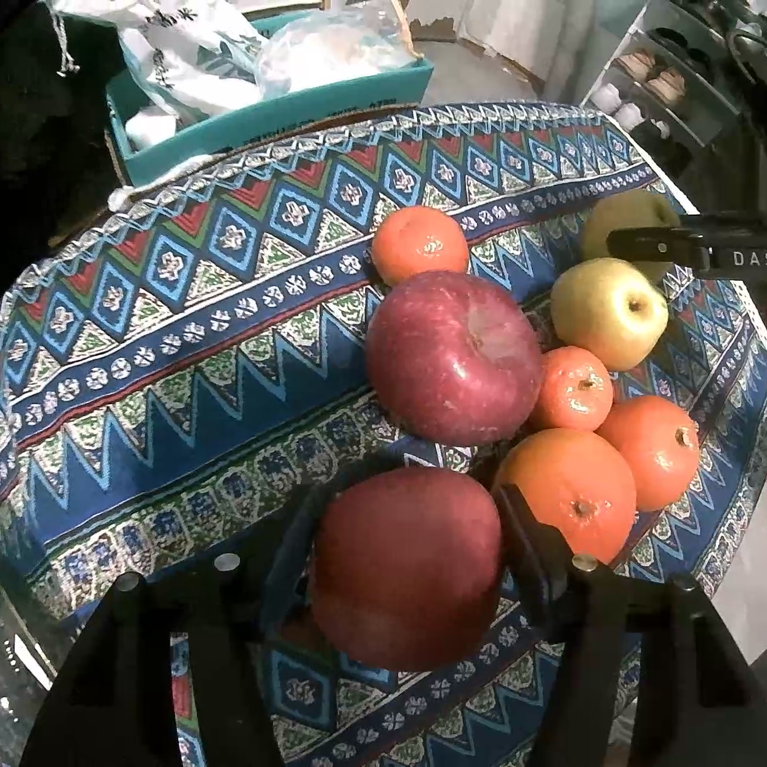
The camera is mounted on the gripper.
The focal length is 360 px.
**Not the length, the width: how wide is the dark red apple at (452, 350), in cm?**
6.8 cm.

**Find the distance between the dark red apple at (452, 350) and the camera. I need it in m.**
0.118 m.

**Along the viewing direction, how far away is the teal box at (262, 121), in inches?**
9.5 in.

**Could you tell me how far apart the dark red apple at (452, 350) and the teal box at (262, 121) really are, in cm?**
30.4 cm.

